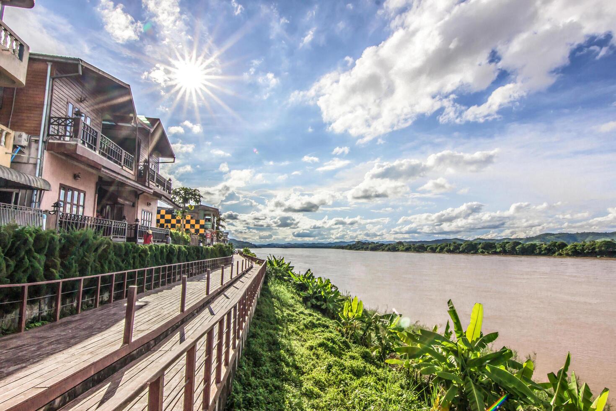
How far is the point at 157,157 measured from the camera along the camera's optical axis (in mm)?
22734

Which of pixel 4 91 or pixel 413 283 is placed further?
pixel 413 283

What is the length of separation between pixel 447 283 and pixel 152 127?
25.6m

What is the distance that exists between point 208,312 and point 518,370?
6.78 meters

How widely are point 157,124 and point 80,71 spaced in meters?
8.95

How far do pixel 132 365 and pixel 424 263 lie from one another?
58761 millimetres

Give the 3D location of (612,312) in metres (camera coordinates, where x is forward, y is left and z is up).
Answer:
(17.69, -16.88, -5.94)

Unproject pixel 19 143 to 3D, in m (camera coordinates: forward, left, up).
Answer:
(9.84, 8.91, 1.91)

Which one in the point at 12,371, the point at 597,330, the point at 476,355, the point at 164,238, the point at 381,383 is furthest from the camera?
the point at 164,238

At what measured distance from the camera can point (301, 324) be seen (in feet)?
34.4

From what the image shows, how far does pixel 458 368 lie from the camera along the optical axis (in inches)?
217

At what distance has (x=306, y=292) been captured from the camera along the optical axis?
1673 centimetres

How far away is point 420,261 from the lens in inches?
2514

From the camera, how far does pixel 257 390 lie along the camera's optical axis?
512cm

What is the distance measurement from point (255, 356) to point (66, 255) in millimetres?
4785

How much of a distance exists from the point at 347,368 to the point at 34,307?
6582 millimetres

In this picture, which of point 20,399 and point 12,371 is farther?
point 12,371

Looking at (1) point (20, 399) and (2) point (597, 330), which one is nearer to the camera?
(1) point (20, 399)

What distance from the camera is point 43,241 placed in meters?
6.36

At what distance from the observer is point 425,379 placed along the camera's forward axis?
748 cm

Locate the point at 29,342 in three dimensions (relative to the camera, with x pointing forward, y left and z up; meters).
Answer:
(4.95, 4.32, -2.12)

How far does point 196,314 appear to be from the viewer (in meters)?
8.02

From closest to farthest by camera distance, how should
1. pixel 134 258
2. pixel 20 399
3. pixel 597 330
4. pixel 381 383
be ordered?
pixel 20 399
pixel 381 383
pixel 134 258
pixel 597 330
